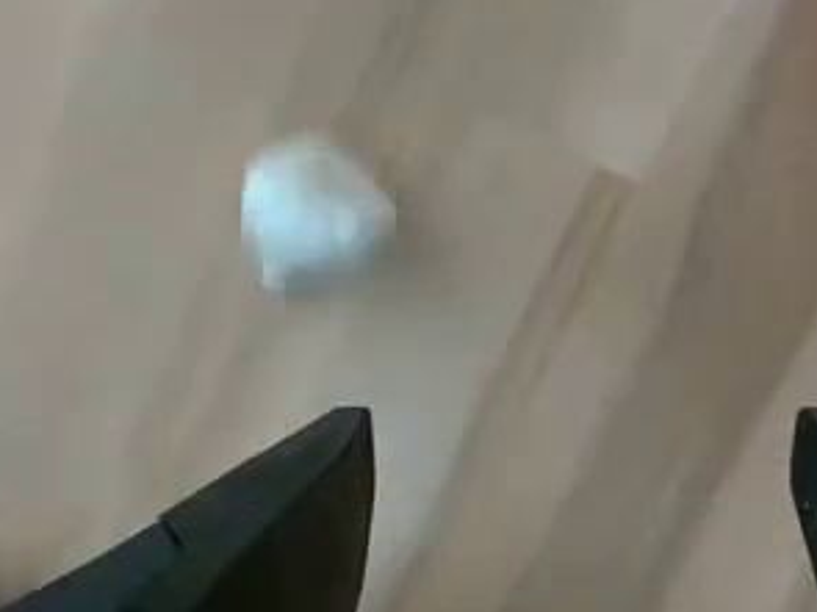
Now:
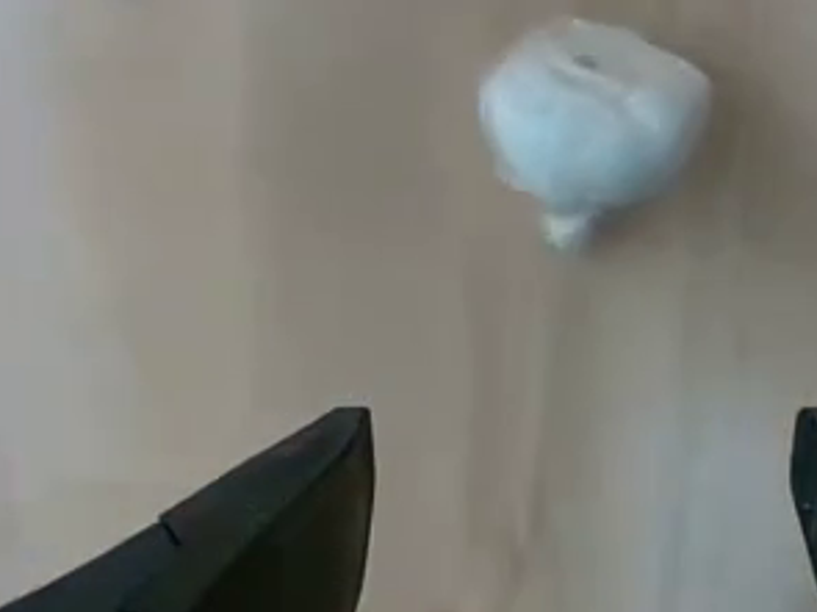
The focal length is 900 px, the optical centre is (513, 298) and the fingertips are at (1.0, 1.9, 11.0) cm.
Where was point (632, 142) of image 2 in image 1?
[335, 243]
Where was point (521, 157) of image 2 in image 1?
[258, 225]
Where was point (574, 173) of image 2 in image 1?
[293, 250]
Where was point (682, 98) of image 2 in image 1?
[373, 216]
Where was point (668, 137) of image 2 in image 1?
[358, 246]
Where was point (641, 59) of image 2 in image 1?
[357, 185]
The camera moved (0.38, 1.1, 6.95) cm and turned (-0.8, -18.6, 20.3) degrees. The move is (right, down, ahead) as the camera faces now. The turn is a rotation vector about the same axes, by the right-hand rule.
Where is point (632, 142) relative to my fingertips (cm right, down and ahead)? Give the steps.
Same point in image 1: (335, 243)
Lens distortion: small
With the camera's turn undone = (335, 243) rotated by (0.8, 18.6, -20.3) degrees = (614, 245)
Parallax in y = 245 − 142 = 103 px
Pixels from centre = 245 − 298 = -53 px
Depth = (focal length × move down − pixels from centre × move ahead) ÷ parallax = (900 × 1.1 − (-53) × 6.95) ÷ 103 = (990 − (-368.35)) ÷ 103 = 1358.35 ÷ 103 = 13.2 cm
Right of the camera = (x − centre x) × depth ÷ focal length = (632 − 513) × 13.2 ÷ 900 = 1.7 cm
Down from the camera = (y − centre y) × depth ÷ focal length = (142 − 298) × 13.2 ÷ 900 = -2.3 cm
From the fingertips = (right, down, depth) − fingertips = (1.7, -2.3, 13.2) − (1.0, 1.9, 11.0) = (0.7, -4.2, 2.2) cm
Between the fingers? no
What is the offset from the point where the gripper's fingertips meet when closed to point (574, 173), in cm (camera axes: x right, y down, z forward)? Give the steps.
Same point in image 1: (293, 250)
Lens distortion: small
With the camera's turn undone = (293, 250) rotated by (0.8, 18.6, -20.3) degrees = (579, 265)
Parallax in y = 265 − 173 = 92 px
Pixels from centre = 265 − 298 = -33 px
Depth = (focal length × move down − pixels from centre × move ahead) ÷ parallax = (900 × 1.1 − (-33) × 6.95) ÷ 92 = (990 − (-229.35)) ÷ 92 = 1219.35 ÷ 92 = 13.3 cm
Right of the camera = (x − centre x) × depth ÷ focal length = (574 − 513) × 13.3 ÷ 900 = 0.9 cm
Down from the camera = (y − centre y) × depth ÷ focal length = (173 − 298) × 13.3 ÷ 900 = -1.8 cm
From the fingertips = (right, down, depth) − fingertips = (0.9, -1.8, 13.3) − (1.0, 1.9, 11.0) = (-0.1, -3.7, 2.3) cm
Between the fingers? no
